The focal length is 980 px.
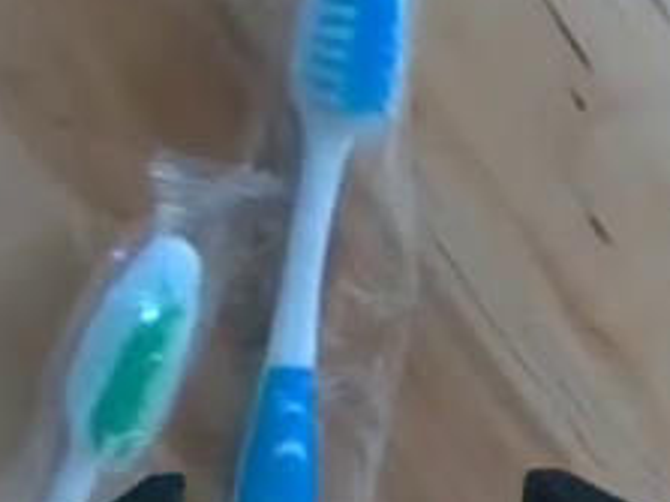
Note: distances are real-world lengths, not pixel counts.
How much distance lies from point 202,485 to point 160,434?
10 mm

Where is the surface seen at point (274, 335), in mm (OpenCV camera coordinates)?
(-9, 12, 138)

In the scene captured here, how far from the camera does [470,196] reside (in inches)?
5.68

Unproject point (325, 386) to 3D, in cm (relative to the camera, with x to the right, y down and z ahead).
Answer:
(-0.2, 2.0, 14.5)

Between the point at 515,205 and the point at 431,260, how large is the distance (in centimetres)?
1.5

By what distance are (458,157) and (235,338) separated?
0.04m

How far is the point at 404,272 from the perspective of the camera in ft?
0.47

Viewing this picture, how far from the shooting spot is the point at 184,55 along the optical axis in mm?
135

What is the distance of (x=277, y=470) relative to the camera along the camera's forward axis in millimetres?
134

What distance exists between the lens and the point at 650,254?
0.15 metres

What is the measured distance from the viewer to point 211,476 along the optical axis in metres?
0.14

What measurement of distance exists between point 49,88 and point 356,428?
66mm

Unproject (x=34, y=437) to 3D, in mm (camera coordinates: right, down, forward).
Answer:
(-44, 27, 139)

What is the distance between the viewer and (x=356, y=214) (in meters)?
0.14

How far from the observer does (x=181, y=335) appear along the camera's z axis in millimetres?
135

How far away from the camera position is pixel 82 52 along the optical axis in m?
0.13

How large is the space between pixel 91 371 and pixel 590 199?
7.7cm
